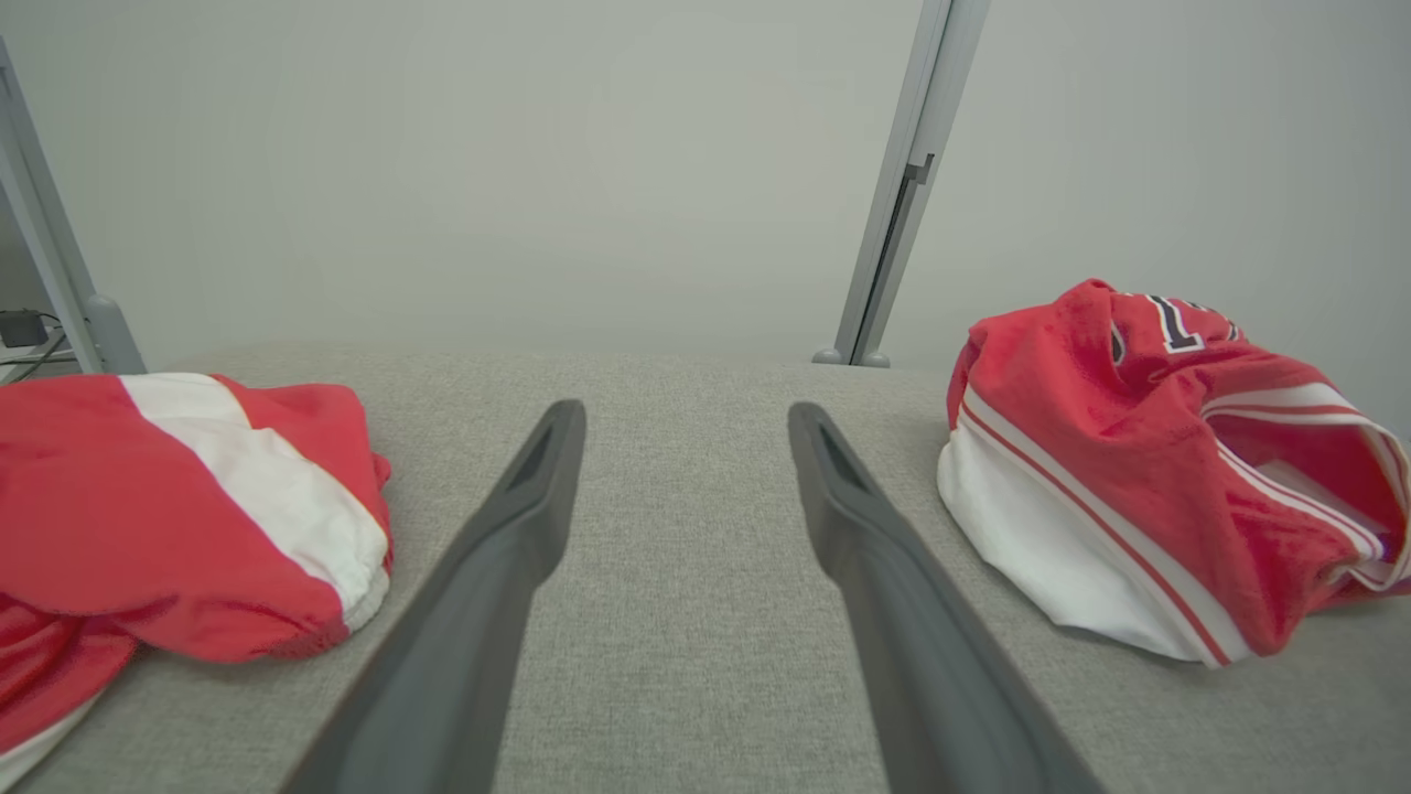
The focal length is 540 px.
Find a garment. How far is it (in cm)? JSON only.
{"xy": [1173, 483], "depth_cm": 20.5}
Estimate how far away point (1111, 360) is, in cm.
24.6
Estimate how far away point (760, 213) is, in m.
0.670
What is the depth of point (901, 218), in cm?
68.7
